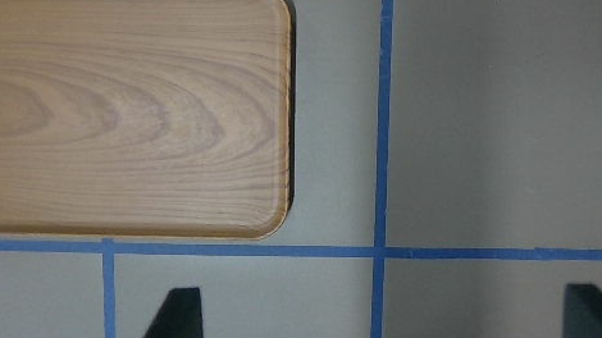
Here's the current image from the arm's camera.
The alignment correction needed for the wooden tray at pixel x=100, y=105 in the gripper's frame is 21.7 cm to the left and 0.2 cm up.
